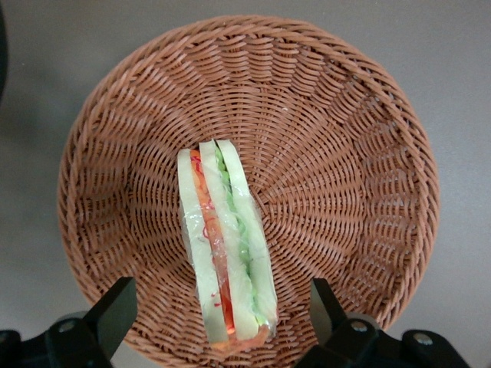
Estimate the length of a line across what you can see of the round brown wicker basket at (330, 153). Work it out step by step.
Physical size ≈ 28.8 cm
Edges: (57, 191), (439, 191)
Apparent size = 439 − 57 = 382 px
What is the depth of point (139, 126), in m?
0.252
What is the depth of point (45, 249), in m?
0.292
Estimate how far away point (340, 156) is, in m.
0.258
